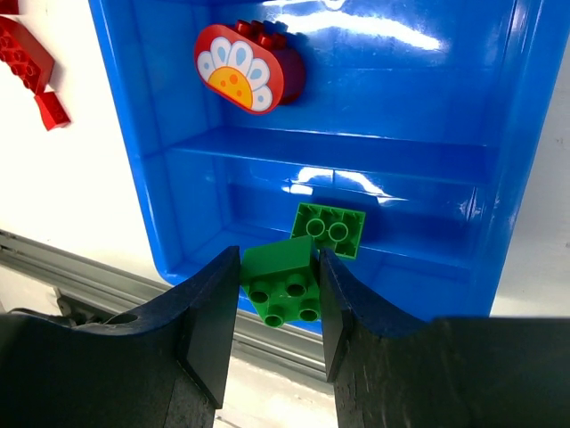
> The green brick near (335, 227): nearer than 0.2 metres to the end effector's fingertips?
yes
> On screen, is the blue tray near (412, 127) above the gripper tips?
yes
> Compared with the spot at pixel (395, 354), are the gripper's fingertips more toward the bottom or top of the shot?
top
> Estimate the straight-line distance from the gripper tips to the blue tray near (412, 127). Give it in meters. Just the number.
0.117
